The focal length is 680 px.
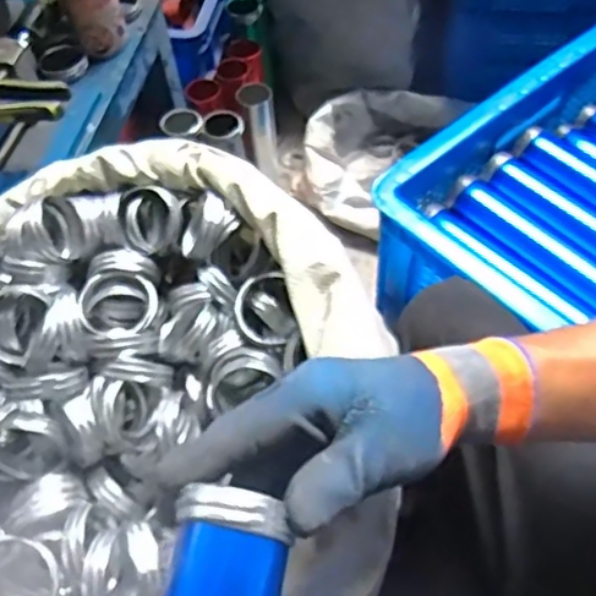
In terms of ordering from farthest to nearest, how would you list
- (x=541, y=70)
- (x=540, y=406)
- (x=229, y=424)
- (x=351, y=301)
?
(x=541, y=70) → (x=351, y=301) → (x=540, y=406) → (x=229, y=424)

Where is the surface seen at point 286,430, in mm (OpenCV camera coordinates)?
(-5, 61, 331)

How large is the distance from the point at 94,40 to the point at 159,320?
1.379 ft

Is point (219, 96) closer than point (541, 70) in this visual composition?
No

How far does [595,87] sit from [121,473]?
76.7 centimetres

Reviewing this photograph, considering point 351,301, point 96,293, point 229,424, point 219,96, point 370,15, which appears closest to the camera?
point 229,424

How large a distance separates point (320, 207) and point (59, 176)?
728 millimetres

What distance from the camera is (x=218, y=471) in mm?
323

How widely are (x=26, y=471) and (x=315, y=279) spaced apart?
25.7 centimetres

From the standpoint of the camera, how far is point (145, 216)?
58.1 cm

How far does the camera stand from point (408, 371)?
36.6 centimetres

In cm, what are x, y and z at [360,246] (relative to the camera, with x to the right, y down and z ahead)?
(11.5, -9.8, 125.5)

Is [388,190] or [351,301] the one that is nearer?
[351,301]

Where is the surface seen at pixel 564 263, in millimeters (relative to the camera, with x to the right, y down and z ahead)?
(281, -38, 723)

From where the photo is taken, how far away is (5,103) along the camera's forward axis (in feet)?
2.10

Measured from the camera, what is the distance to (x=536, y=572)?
53.8 centimetres

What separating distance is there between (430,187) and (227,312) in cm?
34.5

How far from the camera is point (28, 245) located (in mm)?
515

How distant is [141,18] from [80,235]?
16.89 inches

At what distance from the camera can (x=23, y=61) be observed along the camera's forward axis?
27.26 inches

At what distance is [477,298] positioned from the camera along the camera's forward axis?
61.0cm

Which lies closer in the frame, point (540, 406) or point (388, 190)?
point (540, 406)

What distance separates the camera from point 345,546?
42.0cm
